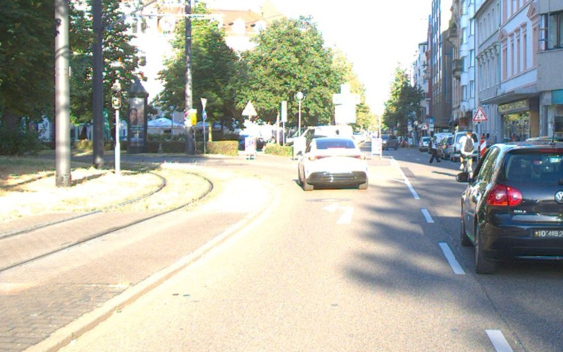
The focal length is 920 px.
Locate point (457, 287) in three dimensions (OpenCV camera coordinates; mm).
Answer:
(1813, 1102, 9436)

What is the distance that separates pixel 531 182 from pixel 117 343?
182 inches

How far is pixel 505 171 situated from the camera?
9560mm

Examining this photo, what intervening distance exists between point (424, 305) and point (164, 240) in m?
5.93

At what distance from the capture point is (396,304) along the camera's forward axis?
334 inches

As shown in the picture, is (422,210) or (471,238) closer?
(471,238)

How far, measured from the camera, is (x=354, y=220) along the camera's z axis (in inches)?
661

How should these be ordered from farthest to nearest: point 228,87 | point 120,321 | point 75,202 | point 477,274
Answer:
point 228,87 → point 75,202 → point 477,274 → point 120,321

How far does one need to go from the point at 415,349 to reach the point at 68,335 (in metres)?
2.61

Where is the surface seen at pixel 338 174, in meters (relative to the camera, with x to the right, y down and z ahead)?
(1.56, -0.03, 25.17)

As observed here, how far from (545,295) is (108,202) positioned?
48.5 feet

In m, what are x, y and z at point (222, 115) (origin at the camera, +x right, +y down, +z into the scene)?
(-4.87, -4.81, 76.97)

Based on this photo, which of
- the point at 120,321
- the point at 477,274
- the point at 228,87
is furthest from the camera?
the point at 228,87

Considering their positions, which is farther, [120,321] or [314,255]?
[314,255]

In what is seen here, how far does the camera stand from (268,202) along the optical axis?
21140 millimetres

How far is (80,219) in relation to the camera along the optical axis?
1731 cm

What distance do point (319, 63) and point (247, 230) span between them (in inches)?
2125

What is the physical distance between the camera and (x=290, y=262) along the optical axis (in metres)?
11.4

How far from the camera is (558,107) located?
48154 mm

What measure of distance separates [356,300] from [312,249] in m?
4.04

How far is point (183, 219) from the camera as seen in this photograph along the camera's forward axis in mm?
16942

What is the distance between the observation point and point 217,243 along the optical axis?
1317 centimetres

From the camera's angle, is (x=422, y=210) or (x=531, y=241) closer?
(x=531, y=241)
